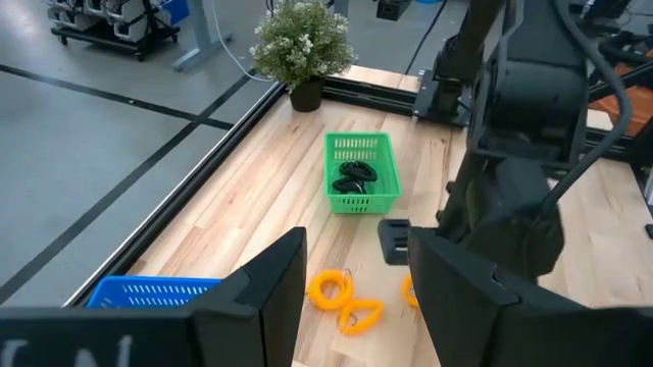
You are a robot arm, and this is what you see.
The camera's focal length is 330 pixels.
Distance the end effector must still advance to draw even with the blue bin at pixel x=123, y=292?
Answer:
22.7 centimetres
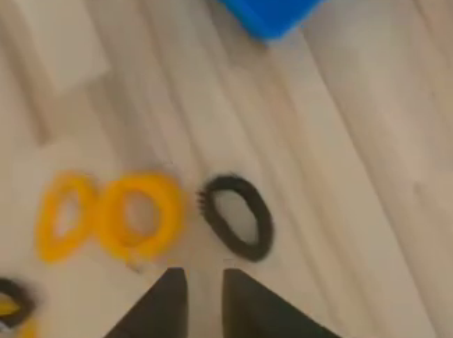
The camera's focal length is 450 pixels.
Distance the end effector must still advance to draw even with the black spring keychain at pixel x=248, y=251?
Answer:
16.1 centimetres
